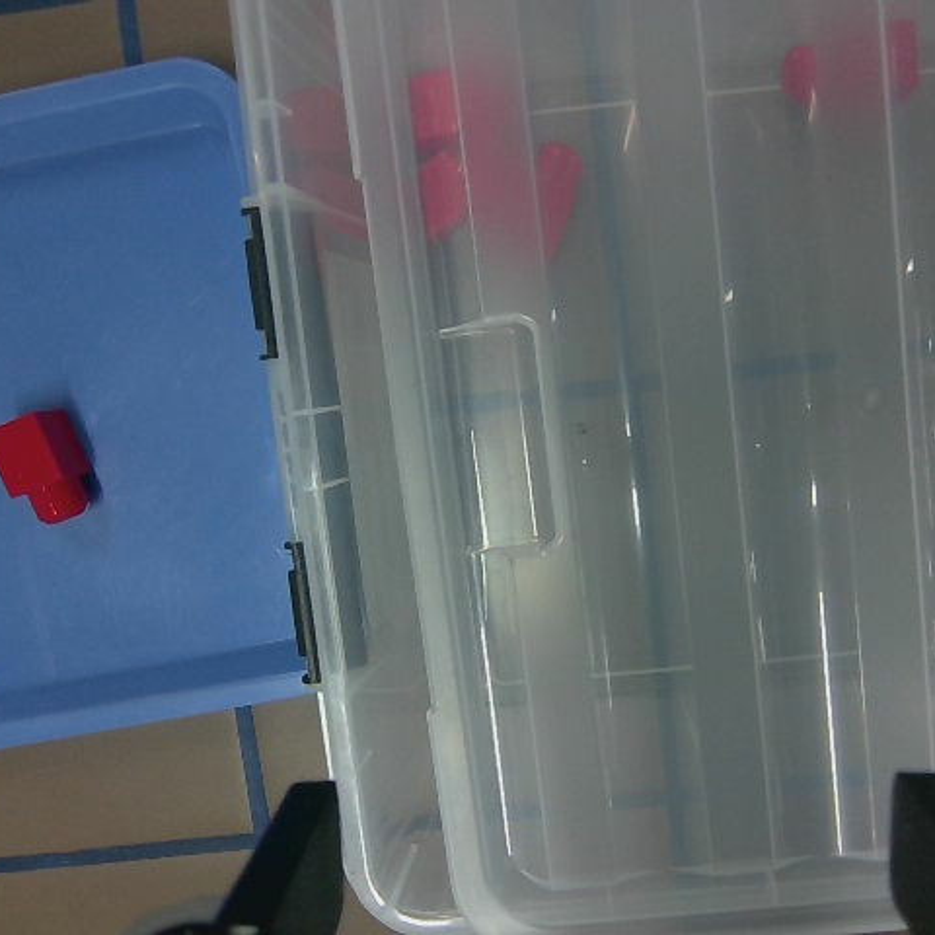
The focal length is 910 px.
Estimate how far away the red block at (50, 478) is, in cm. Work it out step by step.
Real size ≈ 5.8 cm
Endpoints: (23, 416), (69, 519)
Size in the image = sqrt((69 - 23)^2 + (519 - 416)^2) = 113 px
Distance from the camera = focal length * real size / size in the image = 910 * 5.8 / 113 = 46.7 cm
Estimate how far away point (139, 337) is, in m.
0.481
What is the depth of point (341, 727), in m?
0.323
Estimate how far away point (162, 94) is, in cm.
44.9
